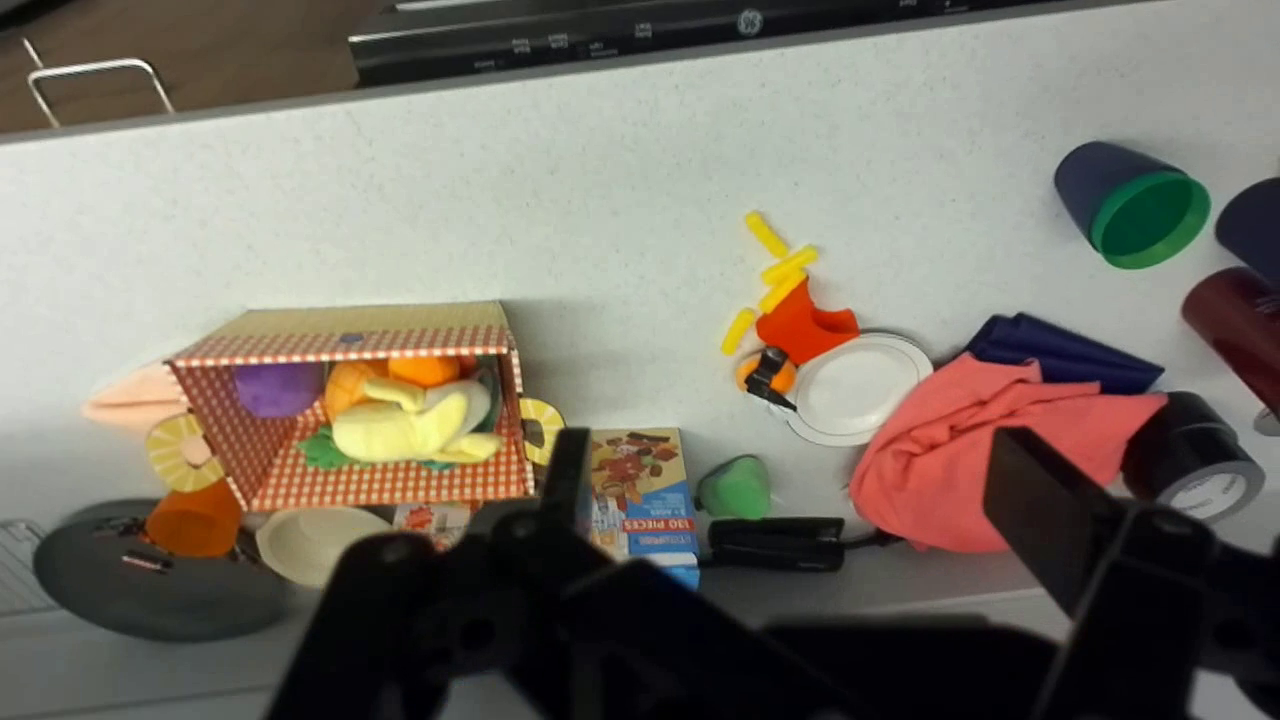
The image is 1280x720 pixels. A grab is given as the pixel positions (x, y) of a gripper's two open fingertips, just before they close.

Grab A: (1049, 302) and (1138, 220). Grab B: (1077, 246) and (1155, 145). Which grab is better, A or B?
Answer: B

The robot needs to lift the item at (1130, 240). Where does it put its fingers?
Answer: [[1077, 243], [1175, 154]]

